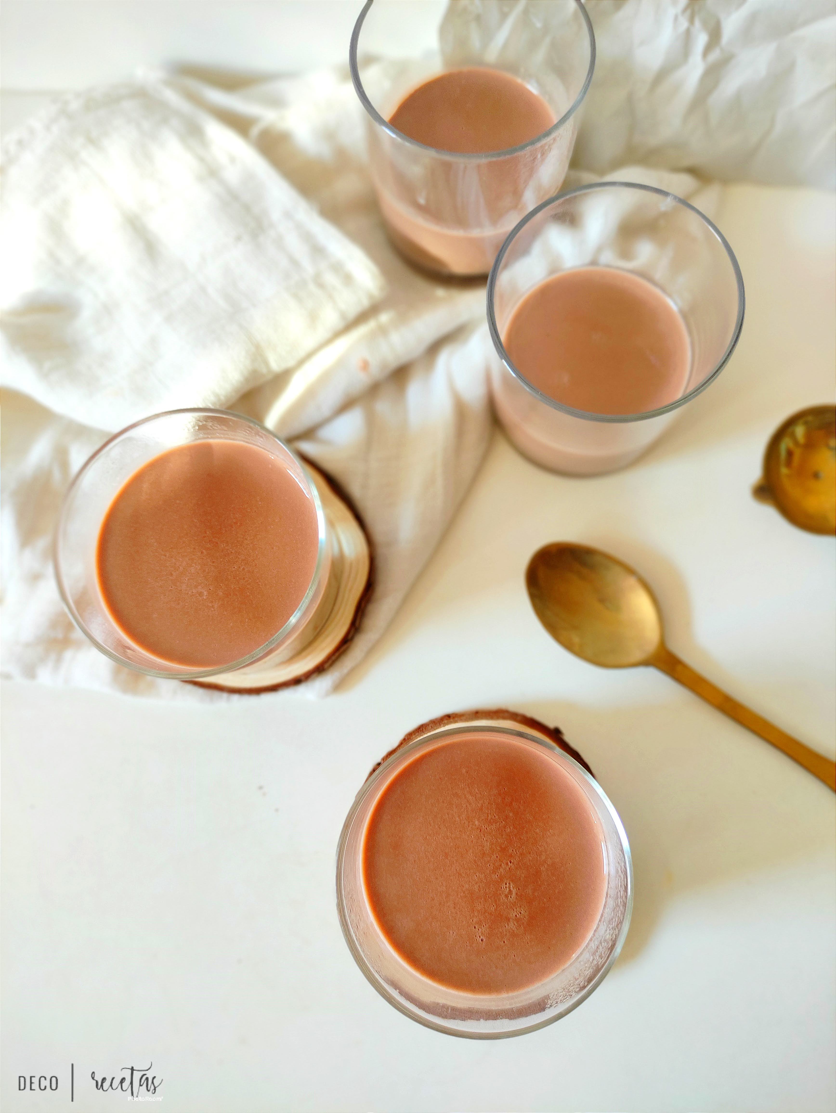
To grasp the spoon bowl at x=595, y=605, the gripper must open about three centimetres.
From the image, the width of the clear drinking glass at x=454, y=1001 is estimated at eight centimetres.
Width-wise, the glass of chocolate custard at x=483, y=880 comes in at eight centimetres.
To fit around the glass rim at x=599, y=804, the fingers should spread eight centimetres.
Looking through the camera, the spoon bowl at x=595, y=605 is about thirty-four centimetres away.
